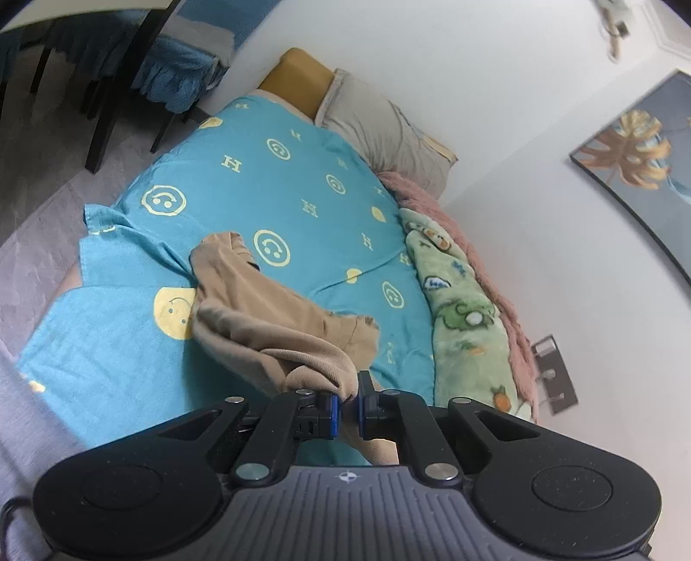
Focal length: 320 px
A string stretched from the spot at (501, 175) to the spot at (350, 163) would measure 83.9 centimetres.
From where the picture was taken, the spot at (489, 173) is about 147.8 centimetres away.
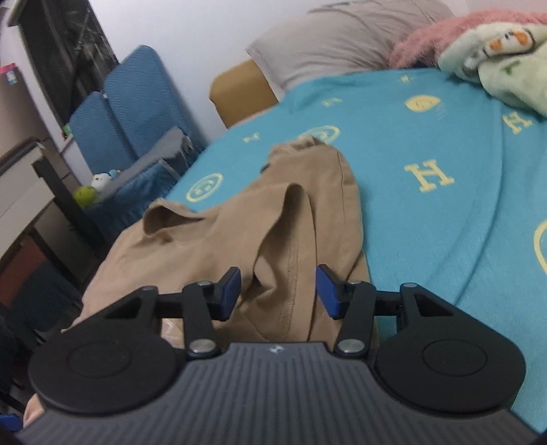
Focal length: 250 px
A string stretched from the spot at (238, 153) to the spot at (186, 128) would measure 69.0 centimetres.
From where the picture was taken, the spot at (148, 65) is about 89.7 centimetres away.
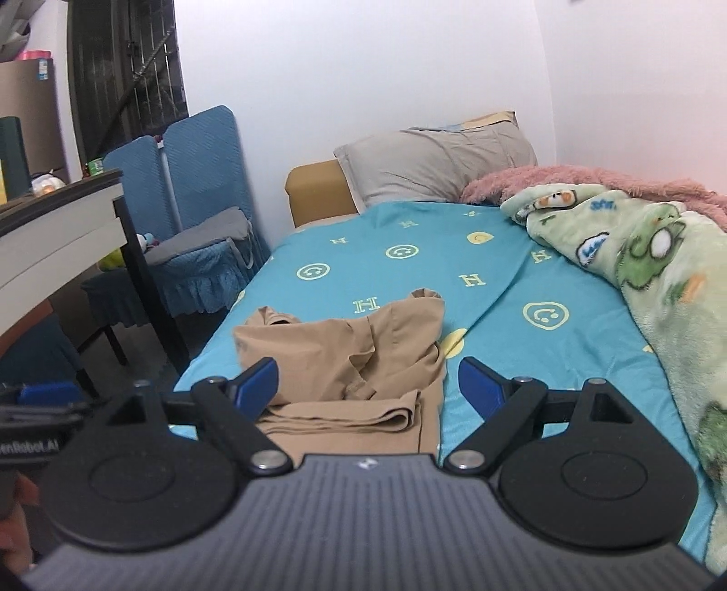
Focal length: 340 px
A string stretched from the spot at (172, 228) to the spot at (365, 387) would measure 139.6 centimetres.
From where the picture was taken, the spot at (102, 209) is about 61.7 centimetres away.
